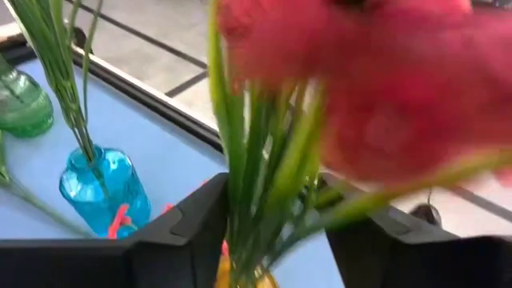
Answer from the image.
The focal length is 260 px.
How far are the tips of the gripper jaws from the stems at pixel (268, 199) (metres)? 0.02 m from the fingertips.
